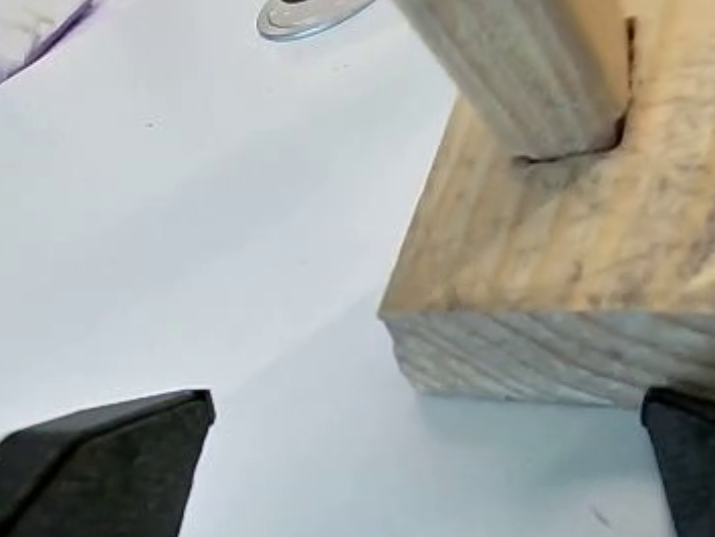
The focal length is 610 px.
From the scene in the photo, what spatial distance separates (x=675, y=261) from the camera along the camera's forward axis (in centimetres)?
8.1

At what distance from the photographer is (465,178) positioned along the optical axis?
108 mm

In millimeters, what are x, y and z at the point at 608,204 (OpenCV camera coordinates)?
(36, -9, 88)

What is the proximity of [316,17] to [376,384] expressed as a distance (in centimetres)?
17.3

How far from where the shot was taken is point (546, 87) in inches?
3.44

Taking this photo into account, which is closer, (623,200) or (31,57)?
(623,200)

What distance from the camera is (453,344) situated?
0.320 ft

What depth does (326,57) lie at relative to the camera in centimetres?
22.7

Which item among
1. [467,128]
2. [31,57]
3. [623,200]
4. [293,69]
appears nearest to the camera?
[623,200]

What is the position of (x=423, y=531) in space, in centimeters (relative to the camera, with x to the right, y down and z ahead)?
(1.1, 4.3, 9.4)

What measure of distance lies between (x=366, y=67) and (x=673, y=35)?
0.12 metres

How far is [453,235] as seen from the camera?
0.10 m

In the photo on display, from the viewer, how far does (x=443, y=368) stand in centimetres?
10.5

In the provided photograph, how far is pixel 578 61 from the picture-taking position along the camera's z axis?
84 mm

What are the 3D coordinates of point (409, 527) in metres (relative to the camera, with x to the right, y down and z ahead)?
(0.008, 0.043, 0.095)

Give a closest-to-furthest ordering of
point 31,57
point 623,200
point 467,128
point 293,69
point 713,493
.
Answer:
1. point 713,493
2. point 623,200
3. point 467,128
4. point 293,69
5. point 31,57

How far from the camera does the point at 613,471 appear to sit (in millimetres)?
88

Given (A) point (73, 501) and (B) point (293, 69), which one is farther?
(B) point (293, 69)

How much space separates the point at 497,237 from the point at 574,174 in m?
0.01

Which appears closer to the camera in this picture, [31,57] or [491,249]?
[491,249]

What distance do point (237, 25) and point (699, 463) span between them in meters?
0.27

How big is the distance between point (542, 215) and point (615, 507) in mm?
46
